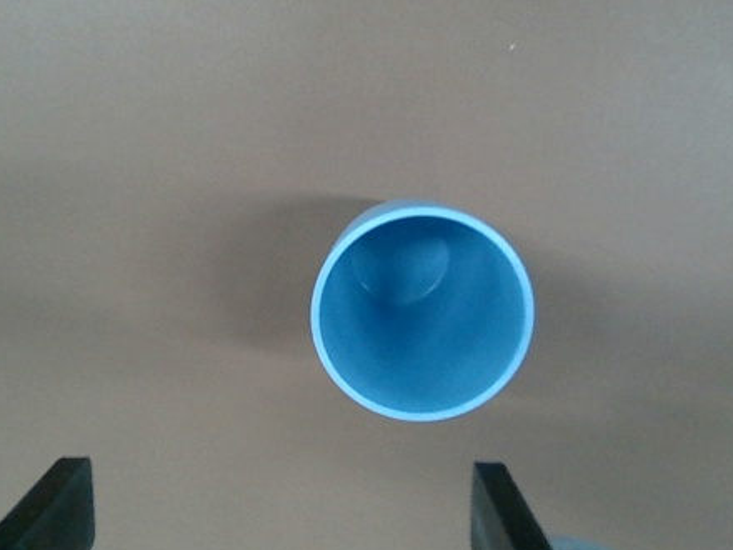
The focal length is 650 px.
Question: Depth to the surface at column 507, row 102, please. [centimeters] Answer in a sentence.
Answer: Seen from the camera, the surface at column 507, row 102 lies at a depth of 31.6 cm.

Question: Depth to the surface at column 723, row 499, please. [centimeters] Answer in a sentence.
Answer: Seen from the camera, the surface at column 723, row 499 lies at a depth of 37.0 cm.

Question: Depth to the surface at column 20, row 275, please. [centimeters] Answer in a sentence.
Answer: Seen from the camera, the surface at column 20, row 275 lies at a depth of 33.2 cm.

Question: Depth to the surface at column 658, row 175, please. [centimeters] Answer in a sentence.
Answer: Seen from the camera, the surface at column 658, row 175 lies at a depth of 32.6 cm.

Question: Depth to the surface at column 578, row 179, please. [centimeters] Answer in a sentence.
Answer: Seen from the camera, the surface at column 578, row 179 lies at a depth of 32.6 cm.

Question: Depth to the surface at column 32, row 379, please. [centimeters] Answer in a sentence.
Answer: Seen from the camera, the surface at column 32, row 379 lies at a depth of 34.6 cm.

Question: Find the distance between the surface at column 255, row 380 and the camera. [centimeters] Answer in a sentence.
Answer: The depth of the surface at column 255, row 380 is 34.8 cm.

